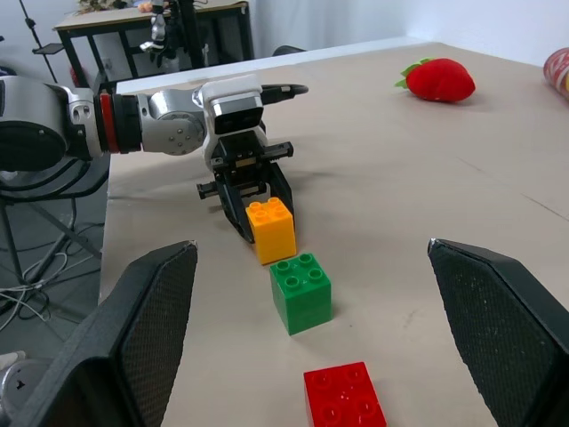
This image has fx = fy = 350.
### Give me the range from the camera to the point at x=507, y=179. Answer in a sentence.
The camera is separated from the point at x=507, y=179 by 34.7 centimetres.

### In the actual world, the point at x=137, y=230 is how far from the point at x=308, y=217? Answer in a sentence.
The Euclidean distance from the point at x=137, y=230 to the point at x=308, y=217 measures 16.1 centimetres.

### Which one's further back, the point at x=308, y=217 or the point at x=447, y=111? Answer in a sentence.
In terms of distance to the camera, between the point at x=308, y=217 and the point at x=447, y=111 the larger belongs to the point at x=447, y=111.

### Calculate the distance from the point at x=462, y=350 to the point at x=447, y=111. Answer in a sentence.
A string stretched from the point at x=462, y=350 to the point at x=447, y=111 would measure 48.3 centimetres.

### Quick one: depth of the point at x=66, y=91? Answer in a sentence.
The point at x=66, y=91 lies at roughly 31.4 centimetres from the camera.

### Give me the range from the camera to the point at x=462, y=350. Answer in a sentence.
Looking through the camera, the point at x=462, y=350 is about 8.5 centimetres away.

